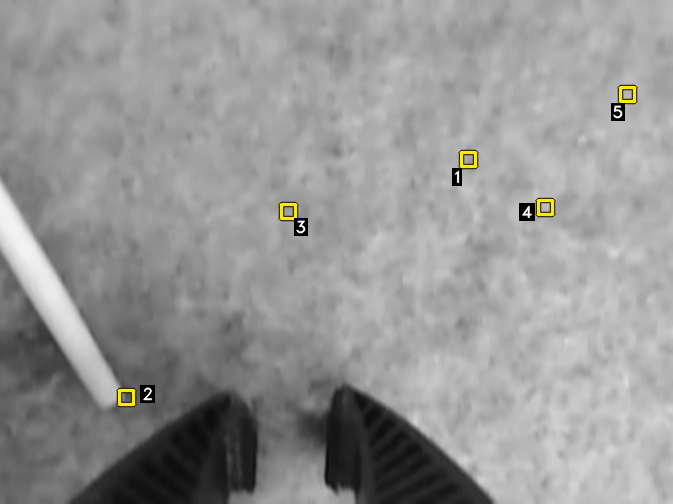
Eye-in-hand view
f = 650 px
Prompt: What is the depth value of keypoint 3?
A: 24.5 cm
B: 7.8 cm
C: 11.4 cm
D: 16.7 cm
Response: C

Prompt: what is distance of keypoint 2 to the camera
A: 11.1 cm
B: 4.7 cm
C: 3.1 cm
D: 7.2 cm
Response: A

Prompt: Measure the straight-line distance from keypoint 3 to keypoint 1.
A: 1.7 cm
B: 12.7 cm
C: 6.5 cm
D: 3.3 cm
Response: D

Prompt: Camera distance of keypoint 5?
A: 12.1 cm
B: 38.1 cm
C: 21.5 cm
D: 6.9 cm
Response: A

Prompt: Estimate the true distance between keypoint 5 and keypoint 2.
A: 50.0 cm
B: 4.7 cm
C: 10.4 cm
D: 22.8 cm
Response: C

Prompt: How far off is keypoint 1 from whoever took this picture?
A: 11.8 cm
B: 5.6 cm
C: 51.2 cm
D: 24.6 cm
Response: A

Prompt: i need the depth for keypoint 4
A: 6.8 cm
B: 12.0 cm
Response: B

